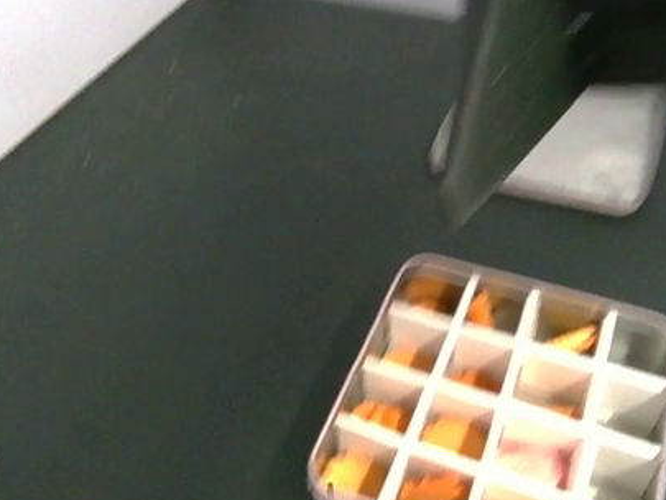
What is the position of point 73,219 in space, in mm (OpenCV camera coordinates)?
(-232, -27, 635)

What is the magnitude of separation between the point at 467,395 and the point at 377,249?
18.2 cm

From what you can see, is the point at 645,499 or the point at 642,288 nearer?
the point at 645,499

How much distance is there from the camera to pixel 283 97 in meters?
0.740

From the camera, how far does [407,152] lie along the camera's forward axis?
66.3cm

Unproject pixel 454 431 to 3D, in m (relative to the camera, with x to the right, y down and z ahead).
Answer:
(0.073, 0.110, 0.435)

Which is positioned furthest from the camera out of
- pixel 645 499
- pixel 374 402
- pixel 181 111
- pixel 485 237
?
pixel 181 111

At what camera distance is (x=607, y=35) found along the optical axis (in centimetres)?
21.5

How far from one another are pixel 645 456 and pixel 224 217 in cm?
37.8

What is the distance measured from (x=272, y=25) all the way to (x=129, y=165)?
0.273 metres

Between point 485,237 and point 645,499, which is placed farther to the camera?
point 485,237

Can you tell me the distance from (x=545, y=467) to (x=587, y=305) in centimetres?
11.0

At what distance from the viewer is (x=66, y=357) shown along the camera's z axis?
0.530m

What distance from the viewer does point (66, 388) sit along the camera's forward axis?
0.511 meters

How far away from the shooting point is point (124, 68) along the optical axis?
0.805m

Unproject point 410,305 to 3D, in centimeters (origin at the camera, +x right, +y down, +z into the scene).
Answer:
(5.4, 3.9, 50.6)

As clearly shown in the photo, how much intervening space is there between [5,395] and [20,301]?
3.50 inches

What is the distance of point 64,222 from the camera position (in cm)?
63.3

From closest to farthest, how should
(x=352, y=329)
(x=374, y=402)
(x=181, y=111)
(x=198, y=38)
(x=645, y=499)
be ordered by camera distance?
1. (x=645, y=499)
2. (x=374, y=402)
3. (x=352, y=329)
4. (x=181, y=111)
5. (x=198, y=38)

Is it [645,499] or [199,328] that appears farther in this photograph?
[199,328]

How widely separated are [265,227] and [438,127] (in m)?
0.201

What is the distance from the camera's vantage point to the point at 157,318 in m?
0.550

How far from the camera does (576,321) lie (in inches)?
18.51
